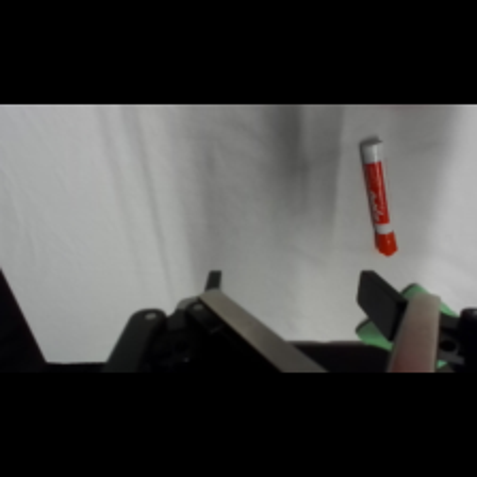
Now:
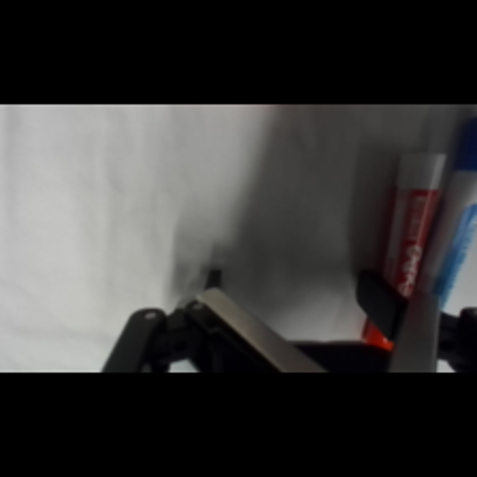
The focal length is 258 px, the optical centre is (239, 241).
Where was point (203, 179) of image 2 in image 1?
[392, 152]
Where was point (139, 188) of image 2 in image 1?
[357, 168]
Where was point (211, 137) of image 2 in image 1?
[396, 128]
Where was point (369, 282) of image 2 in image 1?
on the gripper
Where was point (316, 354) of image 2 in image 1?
on the gripper
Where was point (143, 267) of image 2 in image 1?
[361, 211]
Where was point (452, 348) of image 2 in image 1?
on the gripper
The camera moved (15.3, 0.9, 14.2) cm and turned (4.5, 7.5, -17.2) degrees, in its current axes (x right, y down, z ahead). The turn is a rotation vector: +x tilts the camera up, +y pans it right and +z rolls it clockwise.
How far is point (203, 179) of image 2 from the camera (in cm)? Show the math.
In image 1: (392, 152)
Lens distortion: small
Corrected for the turn = (392, 152) rotated by (-4.5, -7.5, 17.2) degrees = (362, 219)
Parallax in x = 362 - 203 = 159 px
Pixels from centre = 362 - 239 = 123 px
Depth = (focal length · move right - pixels from centre · move ahead) / parallax = (258 · 15.3 - 123 · 14.2) / 159 = (3947.4 - 1746.6) / 159 = 2200.8 / 159 = 13.8 cm
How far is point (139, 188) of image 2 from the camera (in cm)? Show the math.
In image 1: (357, 168)
Lens distortion: small
Corrected for the turn = (357, 168) rotated by (-4.5, -7.5, 17.2) degrees = (329, 223)
Parallax in x = 329 - 139 = 190 px
Pixels from centre = 329 - 239 = 90 px
Depth = (focal length · move right - pixels from centre · move ahead) / parallax = (258 · 15.3 - 90 · 14.2) / 190 = (3947.4 - 1278) / 190 = 2669.4 / 190 = 14.0 cm
